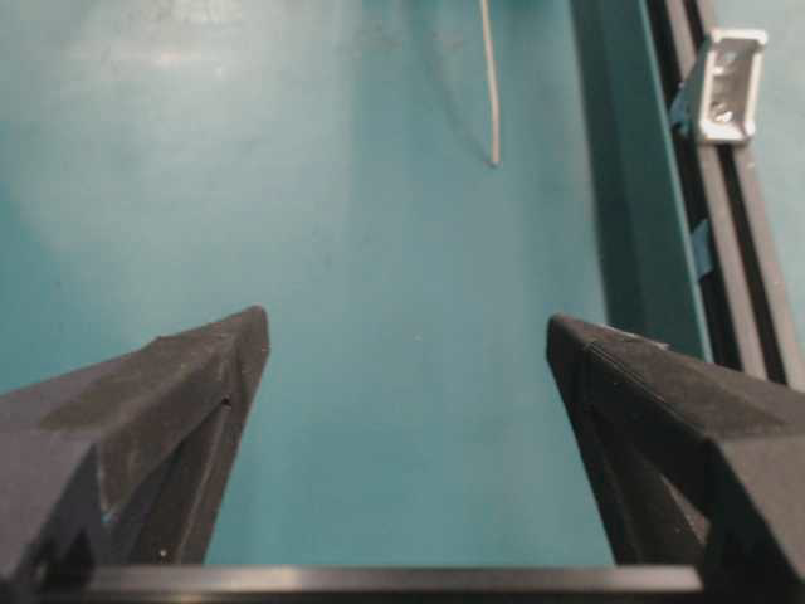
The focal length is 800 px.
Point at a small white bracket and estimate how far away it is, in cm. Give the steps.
Position in the image: (728, 86)
Edges: (710, 143), (724, 29)
Apparent span = √((724 − 710)² + (143 − 29)²) = 115 px
Actual span ≈ 3.8 cm
Depth = focal length × actual span / apparent span = 800 × 3.8 / 115 = 26.4 cm
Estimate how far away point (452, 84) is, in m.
0.34
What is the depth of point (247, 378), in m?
0.15
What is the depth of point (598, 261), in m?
0.30
